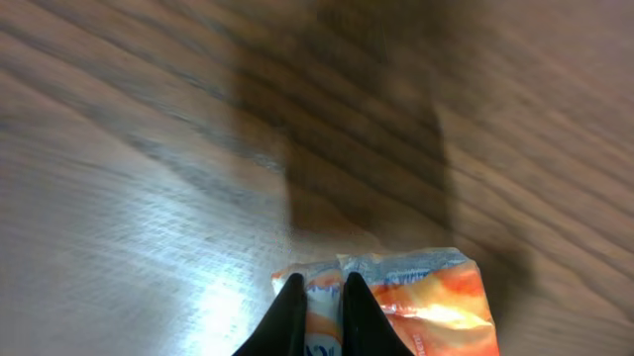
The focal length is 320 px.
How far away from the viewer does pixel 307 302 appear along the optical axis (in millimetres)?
81

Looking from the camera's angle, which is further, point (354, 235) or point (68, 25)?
point (354, 235)

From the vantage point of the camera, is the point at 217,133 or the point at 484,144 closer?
the point at 217,133

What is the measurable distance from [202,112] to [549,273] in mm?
198

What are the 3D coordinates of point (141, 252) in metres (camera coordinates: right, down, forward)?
(-0.075, 0.031, 0.134)

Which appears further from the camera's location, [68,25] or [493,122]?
[493,122]

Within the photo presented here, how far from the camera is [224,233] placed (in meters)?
0.139

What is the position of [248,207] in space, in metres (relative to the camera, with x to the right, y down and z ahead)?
(-0.030, 0.012, 0.138)

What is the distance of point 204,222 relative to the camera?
13.6cm

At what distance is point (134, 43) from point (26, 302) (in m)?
0.114

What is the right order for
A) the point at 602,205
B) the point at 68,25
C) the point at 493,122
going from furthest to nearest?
the point at 602,205
the point at 493,122
the point at 68,25

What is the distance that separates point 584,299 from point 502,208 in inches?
3.51

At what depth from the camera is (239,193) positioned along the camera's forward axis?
5.35 inches

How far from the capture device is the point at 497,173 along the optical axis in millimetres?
156

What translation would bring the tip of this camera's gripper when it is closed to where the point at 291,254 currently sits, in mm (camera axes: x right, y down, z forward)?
(-12, 1, 52)

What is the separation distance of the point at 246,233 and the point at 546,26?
0.531ft

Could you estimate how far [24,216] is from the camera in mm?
123

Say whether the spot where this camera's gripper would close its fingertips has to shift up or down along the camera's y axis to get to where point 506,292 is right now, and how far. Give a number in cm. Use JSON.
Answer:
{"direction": "down", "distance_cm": 2.9}

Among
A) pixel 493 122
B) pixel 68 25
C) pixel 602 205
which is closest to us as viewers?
pixel 68 25

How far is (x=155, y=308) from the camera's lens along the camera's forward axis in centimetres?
14.1

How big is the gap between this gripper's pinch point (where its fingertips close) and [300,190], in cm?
5.4

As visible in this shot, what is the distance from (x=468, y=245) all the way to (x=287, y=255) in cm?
9.2

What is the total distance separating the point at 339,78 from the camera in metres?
0.132

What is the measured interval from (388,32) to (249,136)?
0.234 feet

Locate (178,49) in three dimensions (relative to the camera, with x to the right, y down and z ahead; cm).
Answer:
(-5.2, -4.8, 11.9)

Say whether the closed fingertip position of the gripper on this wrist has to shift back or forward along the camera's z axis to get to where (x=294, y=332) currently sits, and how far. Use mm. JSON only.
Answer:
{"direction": "back", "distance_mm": 30}

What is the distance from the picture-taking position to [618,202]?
173mm
